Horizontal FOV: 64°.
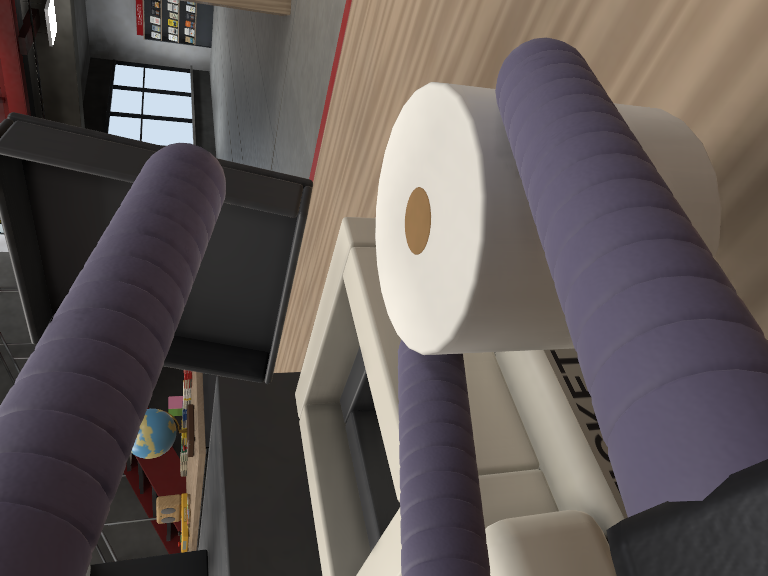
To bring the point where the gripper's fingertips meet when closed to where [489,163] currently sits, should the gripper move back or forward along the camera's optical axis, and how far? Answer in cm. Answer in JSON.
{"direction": "back", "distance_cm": 2.9}

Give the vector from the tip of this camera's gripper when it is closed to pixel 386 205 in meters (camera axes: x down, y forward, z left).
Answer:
(-0.002, 0.017, -0.001)

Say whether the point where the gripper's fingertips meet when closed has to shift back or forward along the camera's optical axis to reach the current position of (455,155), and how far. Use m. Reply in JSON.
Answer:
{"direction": "back", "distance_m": 0.021}

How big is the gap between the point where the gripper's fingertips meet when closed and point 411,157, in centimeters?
1.2

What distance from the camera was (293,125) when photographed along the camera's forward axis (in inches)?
214.04

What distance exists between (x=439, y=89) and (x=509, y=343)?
5.5cm

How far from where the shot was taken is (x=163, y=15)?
15.078 meters

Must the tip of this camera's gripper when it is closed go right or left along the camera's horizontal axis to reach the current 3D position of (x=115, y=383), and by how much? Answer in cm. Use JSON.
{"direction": "left", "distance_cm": 3.5}

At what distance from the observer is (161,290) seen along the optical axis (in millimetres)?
95

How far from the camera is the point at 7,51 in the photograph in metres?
7.735

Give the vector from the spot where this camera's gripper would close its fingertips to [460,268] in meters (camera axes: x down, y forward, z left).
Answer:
(0.016, -0.022, -0.015)

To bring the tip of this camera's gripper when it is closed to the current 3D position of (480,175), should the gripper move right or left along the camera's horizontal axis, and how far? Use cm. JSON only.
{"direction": "right", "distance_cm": 1.7}

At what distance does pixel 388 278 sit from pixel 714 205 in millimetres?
75

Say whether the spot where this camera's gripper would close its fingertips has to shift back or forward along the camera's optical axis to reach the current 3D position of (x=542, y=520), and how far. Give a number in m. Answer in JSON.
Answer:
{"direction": "forward", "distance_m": 0.025}

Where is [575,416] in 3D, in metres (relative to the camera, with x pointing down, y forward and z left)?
(0.040, 0.190, -0.060)

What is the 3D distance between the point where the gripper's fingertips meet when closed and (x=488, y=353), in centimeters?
10.1

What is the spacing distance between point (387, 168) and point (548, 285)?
0.187ft

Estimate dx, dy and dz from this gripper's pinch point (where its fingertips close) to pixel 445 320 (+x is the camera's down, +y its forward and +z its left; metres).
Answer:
(0.026, -0.016, -0.012)

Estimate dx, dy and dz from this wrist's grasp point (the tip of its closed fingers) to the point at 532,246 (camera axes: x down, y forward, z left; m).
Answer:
(0.012, -0.026, -0.028)

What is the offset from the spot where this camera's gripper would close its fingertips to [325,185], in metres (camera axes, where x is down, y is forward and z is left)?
(-0.086, 0.492, 0.060)
